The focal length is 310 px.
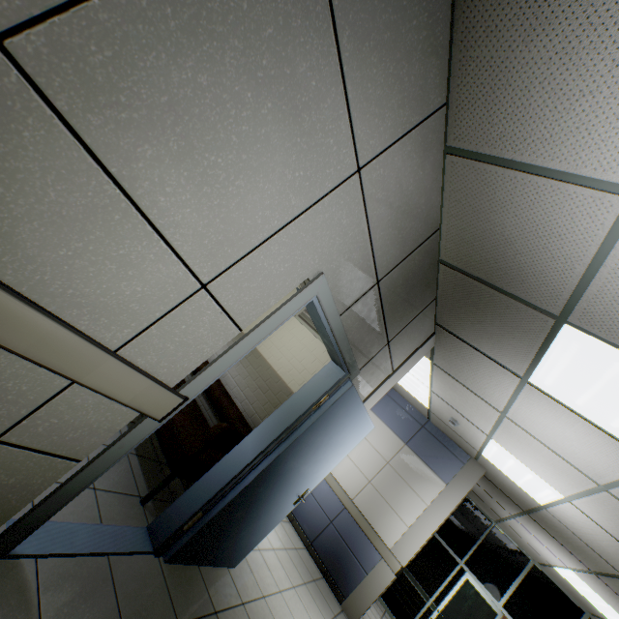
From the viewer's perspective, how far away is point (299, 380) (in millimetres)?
3881

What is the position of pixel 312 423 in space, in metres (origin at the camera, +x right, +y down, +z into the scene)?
(0.03, 0.99, 2.70)

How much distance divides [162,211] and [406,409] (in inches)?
253

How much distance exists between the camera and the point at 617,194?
1425 millimetres

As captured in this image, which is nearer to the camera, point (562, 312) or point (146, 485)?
point (562, 312)

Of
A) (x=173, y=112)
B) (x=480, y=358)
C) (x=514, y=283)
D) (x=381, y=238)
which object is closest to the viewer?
(x=173, y=112)

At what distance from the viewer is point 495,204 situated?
6.35 ft

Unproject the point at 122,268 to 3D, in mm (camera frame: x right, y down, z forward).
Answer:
(-711, -156, 1176)

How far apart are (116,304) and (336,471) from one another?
606 centimetres

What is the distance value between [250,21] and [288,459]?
287cm

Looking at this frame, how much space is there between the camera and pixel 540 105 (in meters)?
1.43

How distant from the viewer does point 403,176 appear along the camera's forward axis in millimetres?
1886

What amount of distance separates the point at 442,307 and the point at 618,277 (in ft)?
5.07

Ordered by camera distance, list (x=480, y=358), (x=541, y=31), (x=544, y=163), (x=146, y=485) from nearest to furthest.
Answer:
(x=541, y=31)
(x=544, y=163)
(x=146, y=485)
(x=480, y=358)

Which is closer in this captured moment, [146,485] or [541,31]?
[541,31]

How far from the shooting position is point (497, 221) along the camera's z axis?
2.01 m

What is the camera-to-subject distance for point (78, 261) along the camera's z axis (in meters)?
1.08

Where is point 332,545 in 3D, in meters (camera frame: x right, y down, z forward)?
(0.40, 4.20, 5.50)

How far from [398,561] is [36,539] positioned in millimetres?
5335

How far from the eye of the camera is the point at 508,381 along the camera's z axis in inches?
123

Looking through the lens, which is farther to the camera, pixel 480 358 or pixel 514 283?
pixel 480 358

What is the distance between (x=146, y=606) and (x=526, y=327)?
3.33 meters

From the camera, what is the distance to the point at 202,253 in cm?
134
